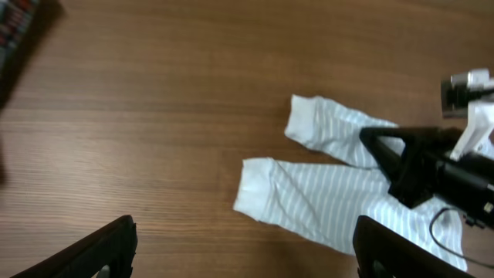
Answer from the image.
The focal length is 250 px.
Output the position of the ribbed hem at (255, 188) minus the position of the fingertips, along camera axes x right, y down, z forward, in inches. (0.4, 0.9, 7.6)
